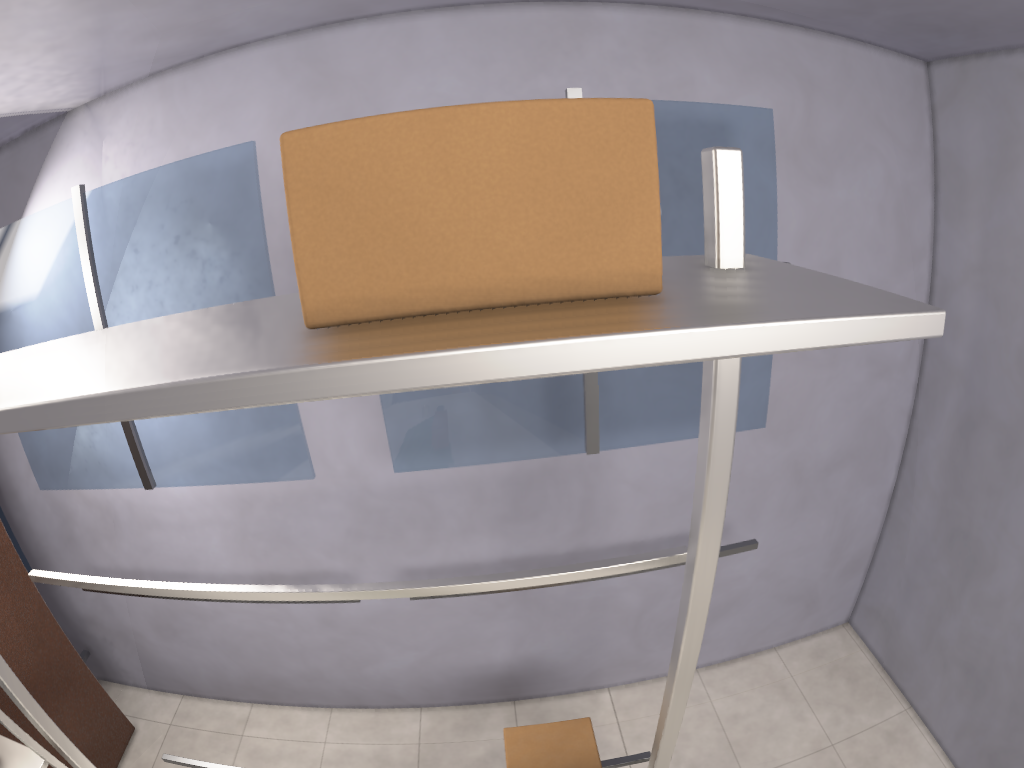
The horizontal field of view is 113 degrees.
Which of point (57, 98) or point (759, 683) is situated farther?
point (759, 683)

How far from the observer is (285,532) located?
75.46 inches

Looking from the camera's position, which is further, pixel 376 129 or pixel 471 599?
pixel 471 599

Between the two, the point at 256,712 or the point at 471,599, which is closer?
the point at 471,599

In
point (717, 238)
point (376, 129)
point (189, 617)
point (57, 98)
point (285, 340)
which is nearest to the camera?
point (376, 129)

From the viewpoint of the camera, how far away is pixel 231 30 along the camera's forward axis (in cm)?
115.5

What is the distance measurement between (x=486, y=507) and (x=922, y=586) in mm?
2197

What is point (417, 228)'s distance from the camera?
50.9 centimetres

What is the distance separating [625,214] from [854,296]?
1.014ft

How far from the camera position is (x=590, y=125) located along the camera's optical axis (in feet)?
1.59

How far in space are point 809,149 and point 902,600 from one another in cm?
225.1

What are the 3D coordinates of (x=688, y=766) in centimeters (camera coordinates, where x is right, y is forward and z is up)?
(82.3, 186.0, -178.3)

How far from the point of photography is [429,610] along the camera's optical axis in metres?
2.10

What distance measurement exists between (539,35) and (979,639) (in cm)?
298.7

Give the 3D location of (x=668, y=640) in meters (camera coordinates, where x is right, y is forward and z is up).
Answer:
(0.786, 2.305, -1.288)

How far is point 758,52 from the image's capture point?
1431 millimetres

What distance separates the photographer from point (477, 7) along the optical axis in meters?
1.34

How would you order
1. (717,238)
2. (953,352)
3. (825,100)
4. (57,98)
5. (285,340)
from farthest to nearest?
(953,352) → (825,100) → (57,98) → (717,238) → (285,340)

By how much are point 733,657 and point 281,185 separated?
121.27 inches

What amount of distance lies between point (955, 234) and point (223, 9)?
2.75 m

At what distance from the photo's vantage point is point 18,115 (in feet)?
3.50

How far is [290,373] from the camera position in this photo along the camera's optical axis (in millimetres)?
426

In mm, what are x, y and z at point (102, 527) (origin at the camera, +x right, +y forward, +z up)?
(-1944, 1858, -681)
